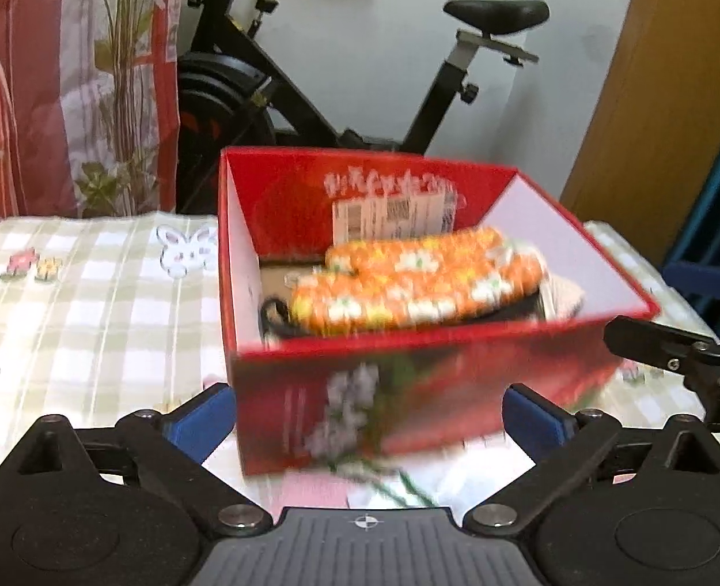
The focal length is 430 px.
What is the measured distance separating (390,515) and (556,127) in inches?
42.76

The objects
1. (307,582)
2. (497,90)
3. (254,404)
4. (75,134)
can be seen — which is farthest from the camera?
(497,90)

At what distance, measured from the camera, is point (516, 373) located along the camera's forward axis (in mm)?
256

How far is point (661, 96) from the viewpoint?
59.0 cm

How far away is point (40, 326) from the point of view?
0.313 m

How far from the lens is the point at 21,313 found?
1.036 ft

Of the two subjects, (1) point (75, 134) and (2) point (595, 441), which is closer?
(2) point (595, 441)

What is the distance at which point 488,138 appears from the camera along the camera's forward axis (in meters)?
1.283

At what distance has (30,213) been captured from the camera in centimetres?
47.6

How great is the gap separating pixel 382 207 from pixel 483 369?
22.2 cm

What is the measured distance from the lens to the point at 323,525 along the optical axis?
0.059 metres

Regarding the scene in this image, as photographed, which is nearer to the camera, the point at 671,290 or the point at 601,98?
the point at 671,290

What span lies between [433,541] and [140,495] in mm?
48

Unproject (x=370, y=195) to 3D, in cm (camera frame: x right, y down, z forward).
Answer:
(1.0, -9.2, 40.3)

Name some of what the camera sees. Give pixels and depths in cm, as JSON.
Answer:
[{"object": "red cardboard box", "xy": [433, 375], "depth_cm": 22.9}, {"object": "black exercise bike", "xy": [283, 89], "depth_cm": 95.3}, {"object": "wooden door", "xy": [652, 70], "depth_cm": 56.3}, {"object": "orange flowered oven mitt", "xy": [416, 283], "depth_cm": 34.4}]

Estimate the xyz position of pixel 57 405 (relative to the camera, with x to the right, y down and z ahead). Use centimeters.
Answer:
(-23.3, 8.7, 26.4)

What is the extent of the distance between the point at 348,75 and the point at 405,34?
214mm

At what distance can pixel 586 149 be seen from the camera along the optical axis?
0.726 metres
